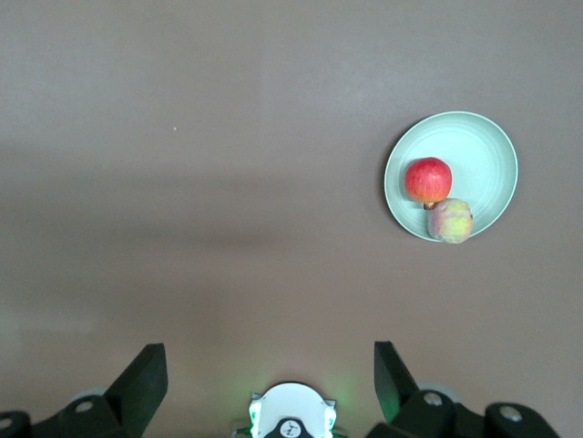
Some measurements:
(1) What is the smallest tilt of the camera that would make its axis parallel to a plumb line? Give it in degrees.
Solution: 16
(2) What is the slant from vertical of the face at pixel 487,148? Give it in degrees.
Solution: 81
